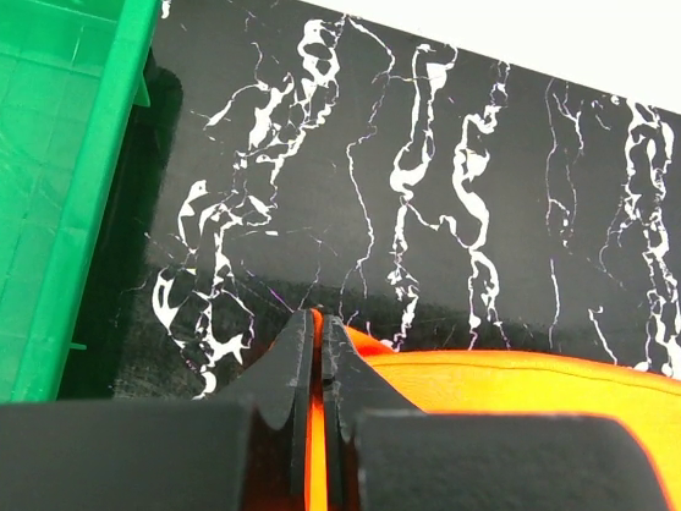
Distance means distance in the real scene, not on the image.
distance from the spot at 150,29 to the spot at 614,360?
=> 31.0 cm
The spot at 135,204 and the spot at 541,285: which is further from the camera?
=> The spot at 541,285
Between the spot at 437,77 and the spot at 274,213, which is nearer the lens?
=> The spot at 274,213
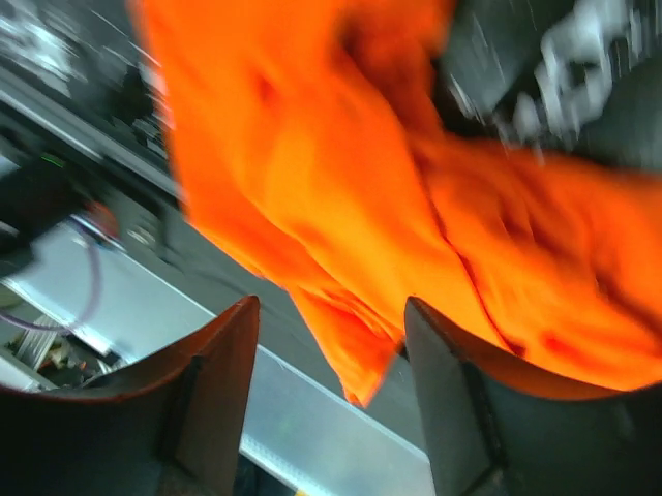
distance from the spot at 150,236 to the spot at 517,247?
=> 31.1 cm
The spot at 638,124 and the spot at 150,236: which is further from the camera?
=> The spot at 150,236
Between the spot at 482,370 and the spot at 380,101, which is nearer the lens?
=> The spot at 482,370
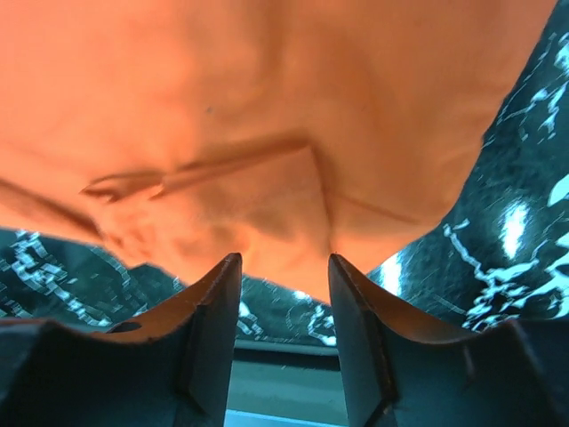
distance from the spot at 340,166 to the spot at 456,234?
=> 7.4 cm
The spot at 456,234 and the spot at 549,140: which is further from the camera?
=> The spot at 456,234
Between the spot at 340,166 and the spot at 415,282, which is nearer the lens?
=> The spot at 340,166
